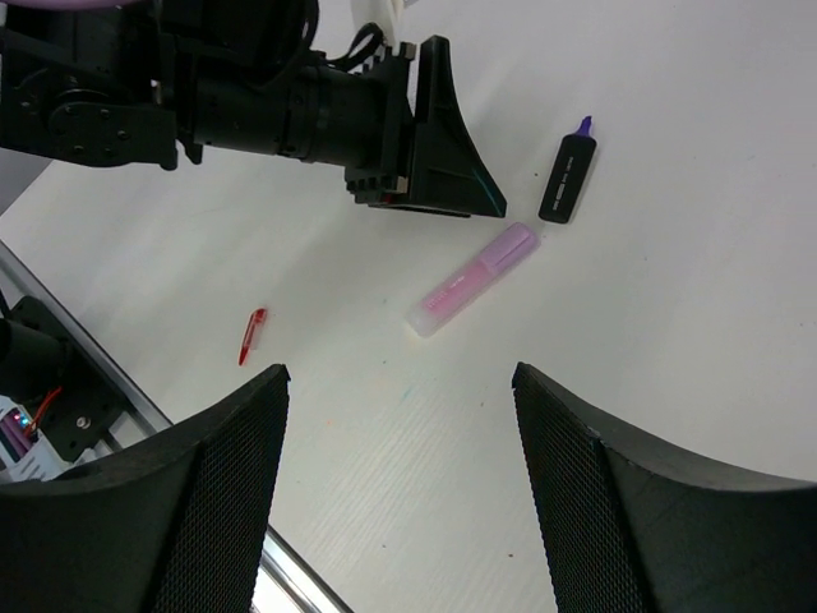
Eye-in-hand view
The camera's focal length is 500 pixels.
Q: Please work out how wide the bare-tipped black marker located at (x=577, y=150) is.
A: 2.6 centimeters
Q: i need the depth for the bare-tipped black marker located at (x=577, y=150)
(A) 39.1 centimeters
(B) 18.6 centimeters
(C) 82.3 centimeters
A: A
